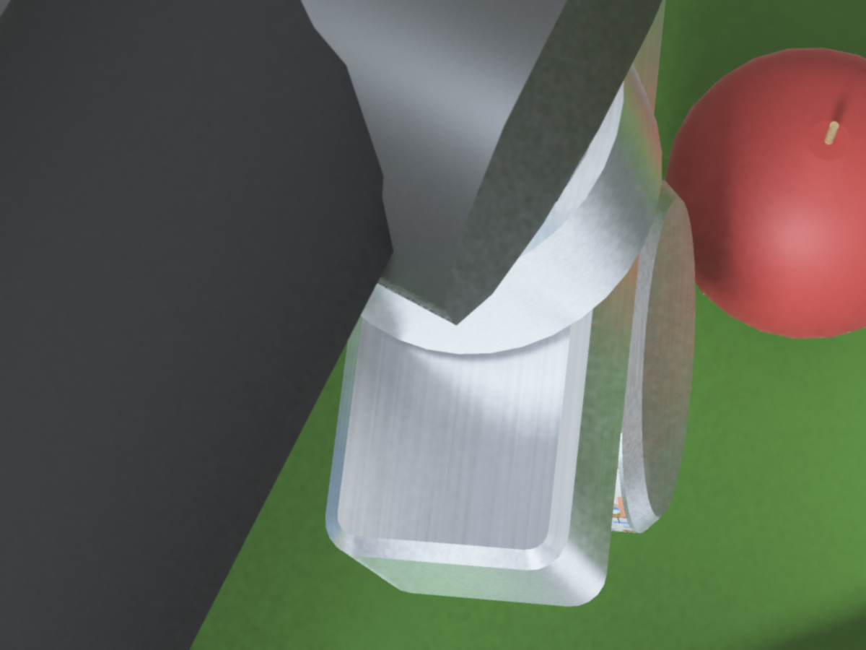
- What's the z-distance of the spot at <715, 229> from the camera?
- 29.5 inches
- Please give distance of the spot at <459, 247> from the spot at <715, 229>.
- 15.3 inches
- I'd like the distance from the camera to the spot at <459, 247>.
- 14.6 inches
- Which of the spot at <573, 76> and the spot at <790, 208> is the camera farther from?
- The spot at <790, 208>
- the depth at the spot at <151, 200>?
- 13.5 inches
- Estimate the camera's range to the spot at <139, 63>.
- 13.9 inches
